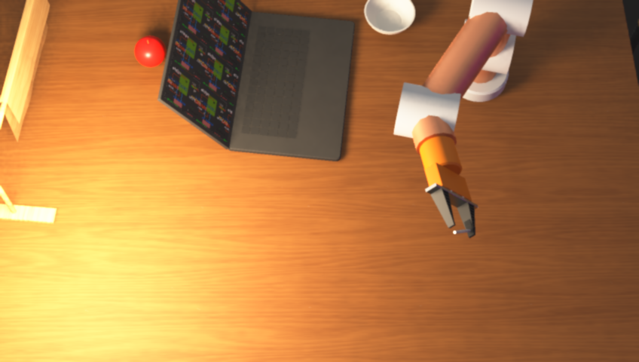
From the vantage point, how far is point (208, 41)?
197.2 cm

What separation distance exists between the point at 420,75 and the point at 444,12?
17.4 centimetres

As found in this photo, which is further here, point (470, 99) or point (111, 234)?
point (470, 99)

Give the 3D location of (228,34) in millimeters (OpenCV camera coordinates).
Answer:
(-189, -305, 2034)

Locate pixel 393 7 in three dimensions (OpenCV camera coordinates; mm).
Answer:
(162, -379, 2134)

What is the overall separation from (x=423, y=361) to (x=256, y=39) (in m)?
0.768

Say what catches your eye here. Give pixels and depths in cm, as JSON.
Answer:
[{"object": "bowl", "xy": [389, 15], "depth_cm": 213.0}]

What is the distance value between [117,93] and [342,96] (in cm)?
46.9

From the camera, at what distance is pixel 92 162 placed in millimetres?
1967

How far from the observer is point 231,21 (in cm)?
205.0

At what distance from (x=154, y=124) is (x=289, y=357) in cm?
56.5

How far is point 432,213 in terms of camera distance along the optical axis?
1.927m

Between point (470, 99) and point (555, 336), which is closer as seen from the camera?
point (555, 336)

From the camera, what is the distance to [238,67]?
204.3cm

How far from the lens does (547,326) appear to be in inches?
71.99

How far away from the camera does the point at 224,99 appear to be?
198.5 cm

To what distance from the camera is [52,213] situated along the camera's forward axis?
1.904 meters
